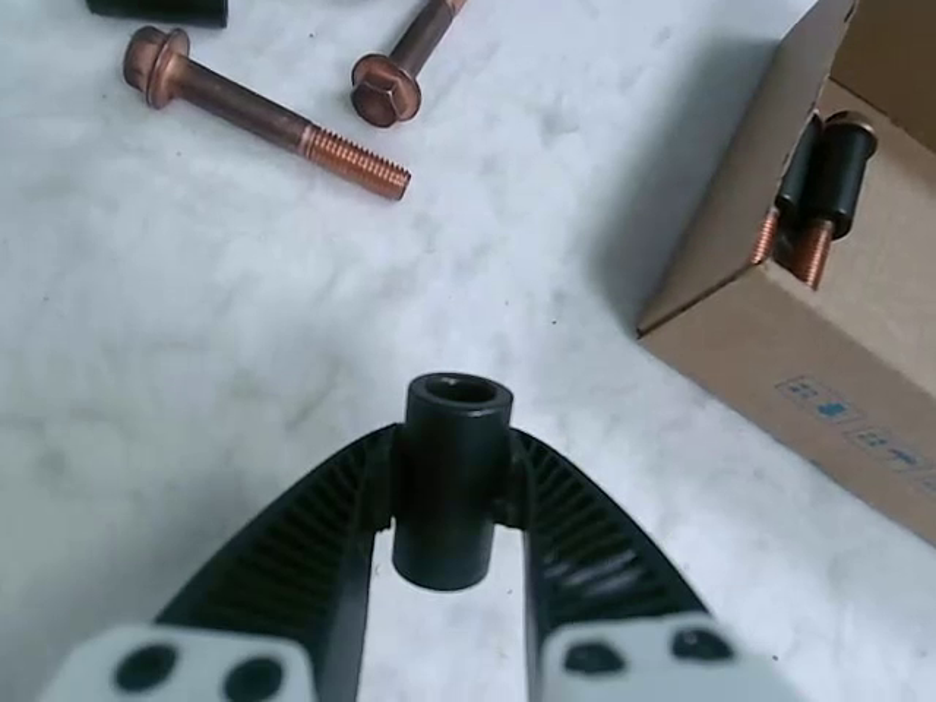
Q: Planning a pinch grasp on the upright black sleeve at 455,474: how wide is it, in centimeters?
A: 2.0
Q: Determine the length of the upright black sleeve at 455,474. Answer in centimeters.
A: 4.1
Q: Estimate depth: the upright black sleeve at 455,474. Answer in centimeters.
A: 11.5
